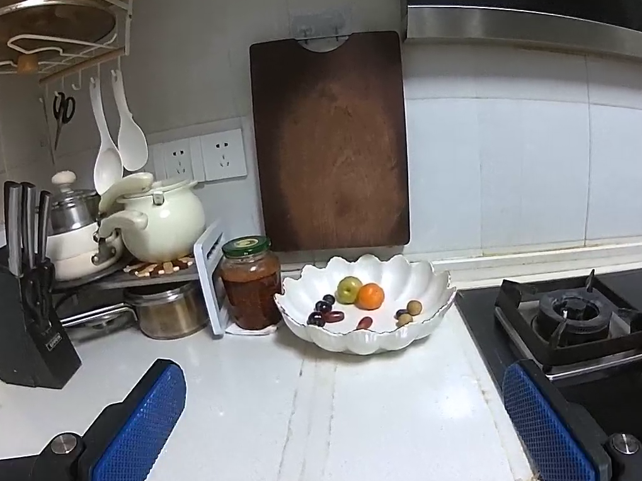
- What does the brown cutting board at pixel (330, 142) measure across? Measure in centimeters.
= 27
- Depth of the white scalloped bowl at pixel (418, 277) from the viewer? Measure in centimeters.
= 69
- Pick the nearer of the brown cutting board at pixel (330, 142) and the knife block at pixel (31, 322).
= knife block
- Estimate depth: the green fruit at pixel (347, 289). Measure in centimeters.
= 68
